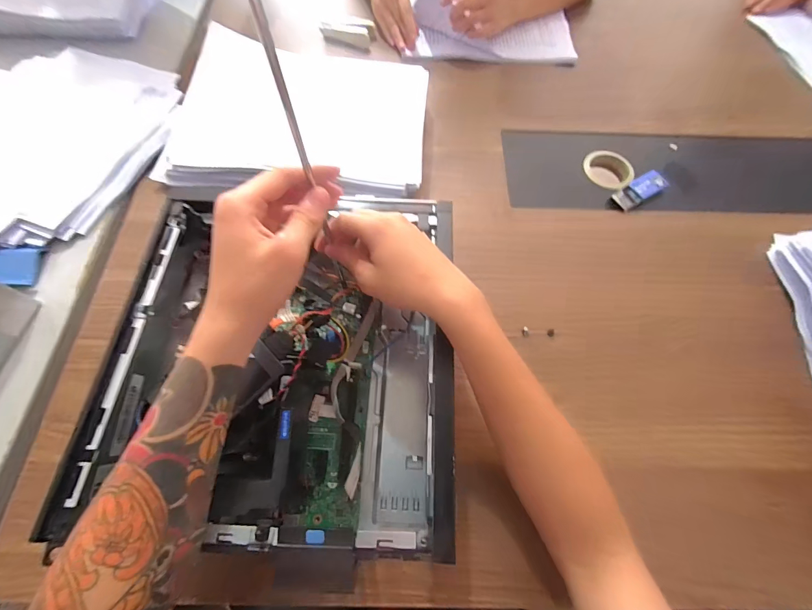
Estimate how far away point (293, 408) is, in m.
0.306
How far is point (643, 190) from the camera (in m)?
0.490
